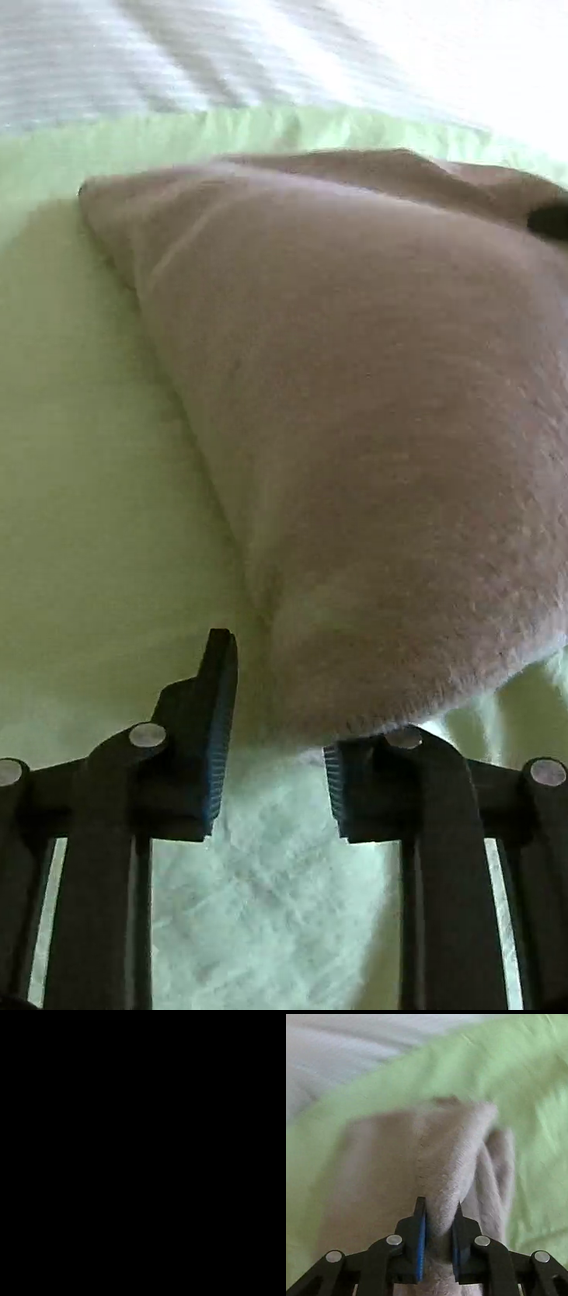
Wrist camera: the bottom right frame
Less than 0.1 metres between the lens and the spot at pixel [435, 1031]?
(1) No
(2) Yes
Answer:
1
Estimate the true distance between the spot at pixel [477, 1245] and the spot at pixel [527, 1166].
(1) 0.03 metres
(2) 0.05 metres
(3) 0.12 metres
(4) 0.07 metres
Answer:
3
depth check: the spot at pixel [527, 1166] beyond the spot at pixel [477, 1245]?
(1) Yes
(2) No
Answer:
1
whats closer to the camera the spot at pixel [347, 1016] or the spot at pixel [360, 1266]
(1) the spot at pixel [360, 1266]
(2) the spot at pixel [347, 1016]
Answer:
1
